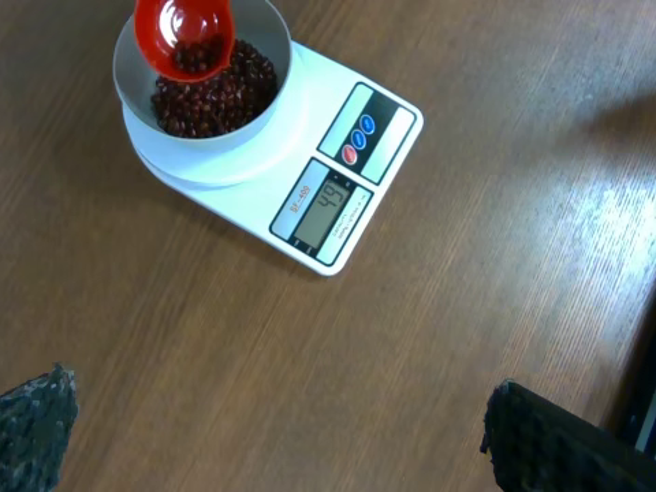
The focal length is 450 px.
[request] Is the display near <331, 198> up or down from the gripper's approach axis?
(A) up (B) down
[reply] (B) down
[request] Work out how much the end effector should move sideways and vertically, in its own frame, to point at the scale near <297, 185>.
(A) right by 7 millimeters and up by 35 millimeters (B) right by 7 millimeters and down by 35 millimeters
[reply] (B) right by 7 millimeters and down by 35 millimeters
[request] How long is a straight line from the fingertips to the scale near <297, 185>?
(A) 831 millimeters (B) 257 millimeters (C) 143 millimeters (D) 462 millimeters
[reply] (B) 257 millimeters
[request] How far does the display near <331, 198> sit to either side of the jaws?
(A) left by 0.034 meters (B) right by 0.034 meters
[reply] (B) right by 0.034 meters
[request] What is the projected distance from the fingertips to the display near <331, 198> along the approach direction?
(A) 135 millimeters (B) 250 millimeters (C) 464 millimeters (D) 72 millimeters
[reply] (B) 250 millimeters
